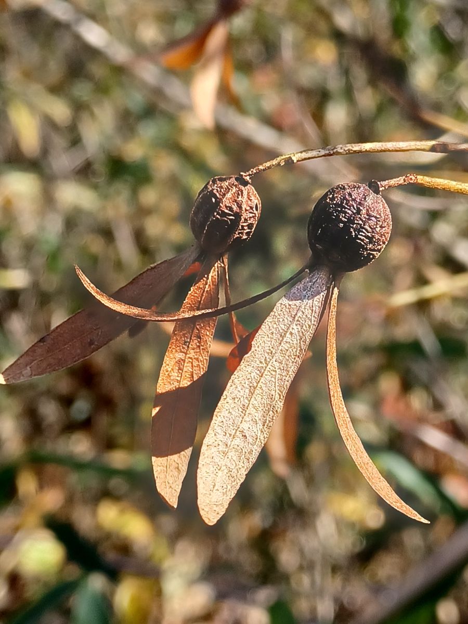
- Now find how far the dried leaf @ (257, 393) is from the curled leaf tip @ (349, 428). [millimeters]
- 18 millimeters
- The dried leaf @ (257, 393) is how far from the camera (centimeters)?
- 18.3 centimeters
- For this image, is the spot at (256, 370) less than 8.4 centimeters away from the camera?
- no
